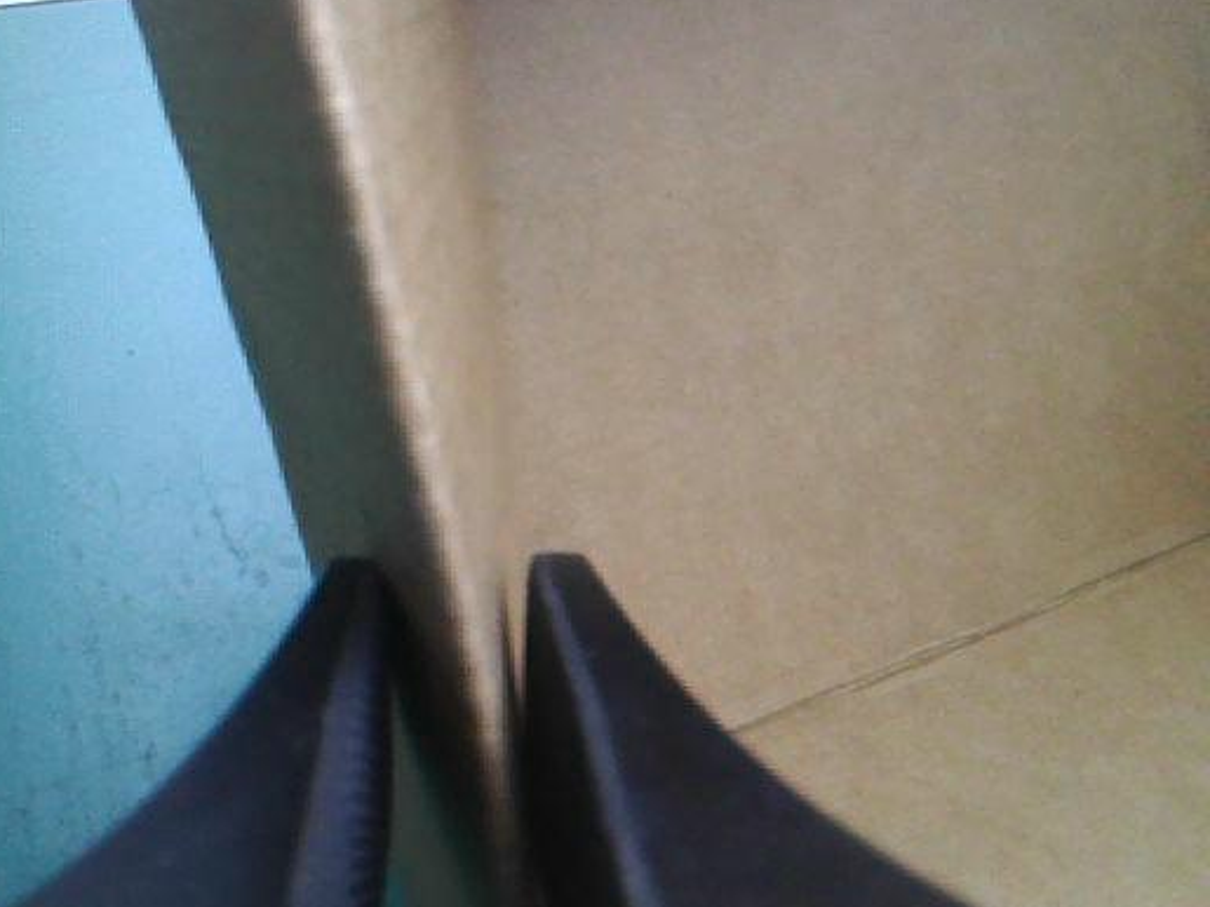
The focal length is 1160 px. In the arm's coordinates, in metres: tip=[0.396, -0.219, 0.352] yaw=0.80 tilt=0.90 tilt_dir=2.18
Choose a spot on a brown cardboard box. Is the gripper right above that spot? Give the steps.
Brown cardboard box: pixel (710, 210)
Where the gripper would land: (464, 644)
Offset right in the image ≈ 0.050 m
Offset up in the image ≈ 0.081 m
Image right, in the arm's axes = (cos(yaw), sin(yaw)) = (cos(0.80), sin(0.80)) = (0.697, 0.717)
Image up, in the arm's axes = (-sin(yaw), cos(yaw)) = (-0.717, 0.697)
Move = offset right × image right + offset up × image up = 0.050 × (0.697, 0.717) + 0.081 × (-0.717, 0.697) = (-0.023, 0.092) m
Target = tip + move = (0.396, -0.219) + (-0.023, 0.092) = (0.373, -0.127) m
Distance to move = √((-0.023)² + 0.092²) = 0.095 m
Lined up (within 0.02 m)? 0.095 ≥ 0.02, so no
